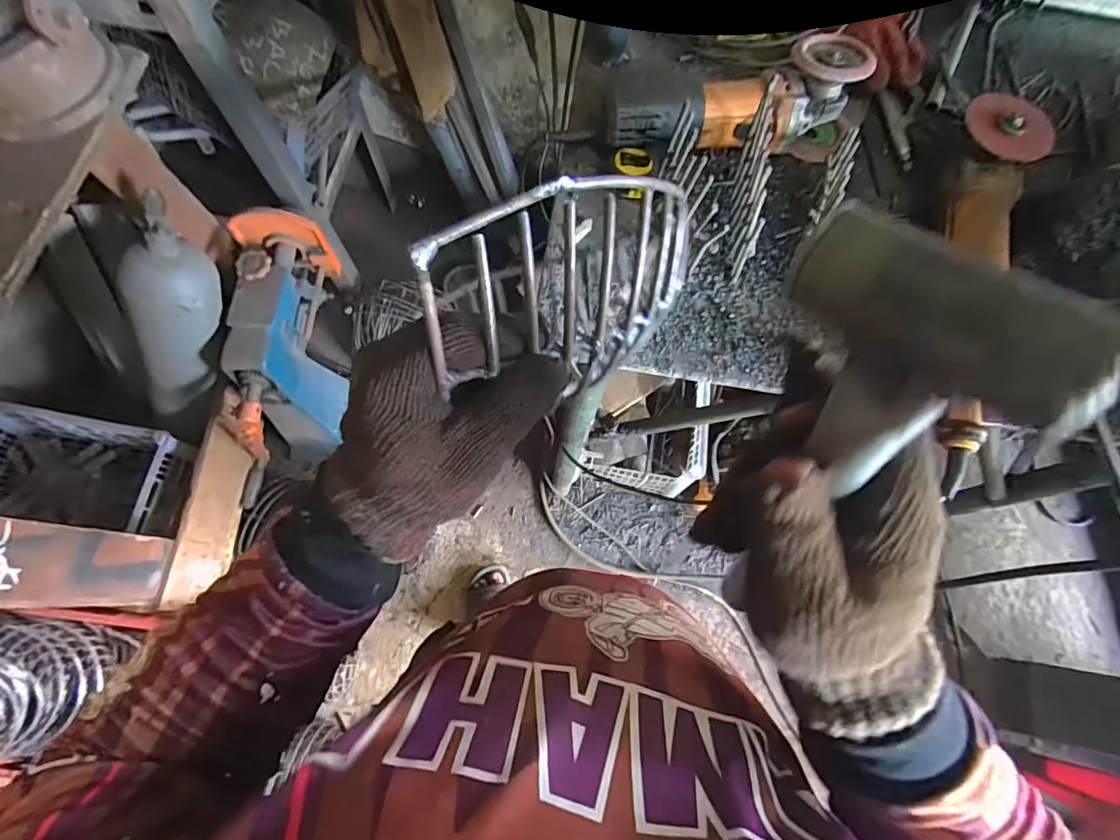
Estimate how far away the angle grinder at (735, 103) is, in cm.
55.0
